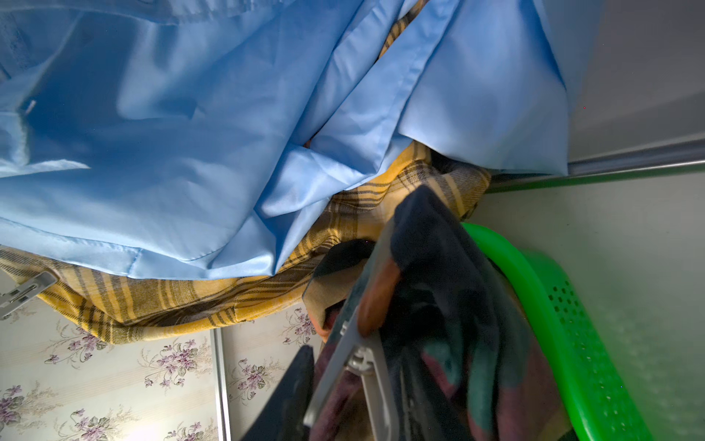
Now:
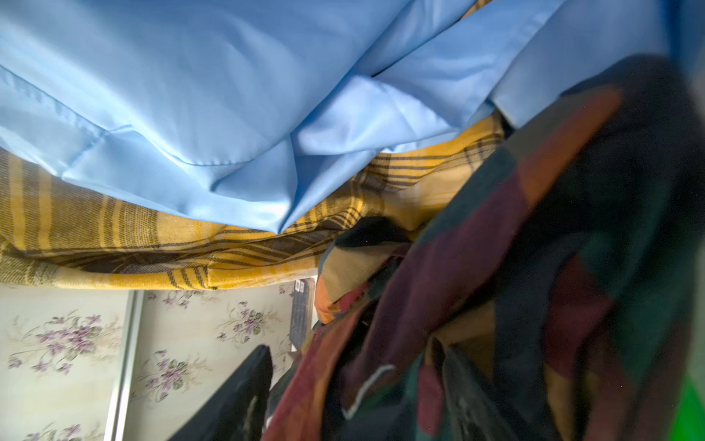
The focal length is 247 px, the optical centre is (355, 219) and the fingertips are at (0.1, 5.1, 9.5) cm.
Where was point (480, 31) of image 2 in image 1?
[379, 84]
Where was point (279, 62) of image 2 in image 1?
[223, 178]
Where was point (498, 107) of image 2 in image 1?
[411, 137]
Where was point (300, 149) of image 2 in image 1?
[266, 215]
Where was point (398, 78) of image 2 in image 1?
[328, 137]
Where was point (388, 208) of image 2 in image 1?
[360, 230]
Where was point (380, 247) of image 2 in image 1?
[352, 270]
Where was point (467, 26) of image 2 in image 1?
[371, 79]
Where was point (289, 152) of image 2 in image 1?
[257, 222]
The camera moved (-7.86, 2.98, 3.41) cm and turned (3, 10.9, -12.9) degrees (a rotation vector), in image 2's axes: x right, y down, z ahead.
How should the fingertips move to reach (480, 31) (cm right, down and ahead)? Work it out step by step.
Same point in image 1: (379, 84)
Lens distortion: small
With the camera's turn undone = (379, 84) rotated by (-3, -10.9, 12.9) degrees = (359, 105)
Shift in x = 359 - 480 = -121 px
Pixels from centre = 359 - 355 = 4 px
Depth = (focal length * move right - pixels from centre * move ahead) / shift = (247 * (-7.86) - 4 * 3.41) / (-121) = (-1941.42 - 13.64) / (-121) = -1955.06 / (-121) = 16.2 cm
Right of the camera: about 8.3 cm
Down from the camera: about -11.6 cm
Offset = (right, down, depth) - fingertips = (8.3, -11.6, 16.2) - (0.1, 5.1, 9.5) = (8.2, -16.7, 6.7) cm
Between the fingers? no
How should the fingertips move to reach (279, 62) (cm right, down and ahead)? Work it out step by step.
Same point in image 1: (223, 178)
Lens distortion: small
With the camera's turn undone = (223, 178) rotated by (-3, -10.9, 12.9) degrees = (171, 149)
Shift in x = 171 - 279 = -108 px
Pixels from centre = 171 - 355 = -184 px
Depth = (focal length * move right - pixels from centre * move ahead) / shift = (247 * (-7.86) - (-184) * 3.41) / (-108) = (-1941.42 - (-627.44)) / (-108) = -1313.98 / (-108) = 12.2 cm
Right of the camera: about -3.7 cm
Down from the camera: about -7.3 cm
Offset = (right, down, depth) - fingertips = (-3.7, -7.3, 12.2) - (0.1, 5.1, 9.5) = (-3.8, -12.4, 2.7) cm
Between the fingers? no
